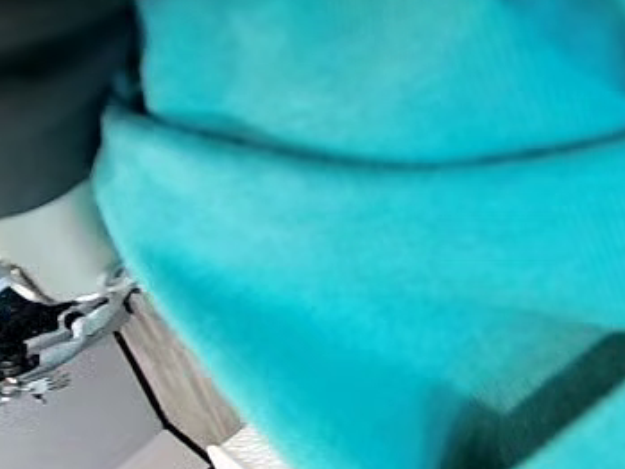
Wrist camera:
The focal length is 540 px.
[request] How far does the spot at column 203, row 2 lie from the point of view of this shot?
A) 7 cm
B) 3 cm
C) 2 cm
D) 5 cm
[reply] A)
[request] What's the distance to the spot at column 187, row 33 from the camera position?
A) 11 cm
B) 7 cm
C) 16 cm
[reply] B)
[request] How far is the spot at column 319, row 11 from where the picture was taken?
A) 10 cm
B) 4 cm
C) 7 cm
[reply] C)
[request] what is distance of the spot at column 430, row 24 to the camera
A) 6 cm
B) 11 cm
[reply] A)
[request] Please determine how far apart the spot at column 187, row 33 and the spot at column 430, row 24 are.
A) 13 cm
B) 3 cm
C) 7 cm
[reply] B)
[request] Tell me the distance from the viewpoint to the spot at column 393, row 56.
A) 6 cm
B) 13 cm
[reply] A)
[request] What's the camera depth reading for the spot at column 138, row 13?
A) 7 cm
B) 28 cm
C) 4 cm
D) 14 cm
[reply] A)
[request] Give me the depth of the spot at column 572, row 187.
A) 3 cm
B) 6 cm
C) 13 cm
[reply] B)
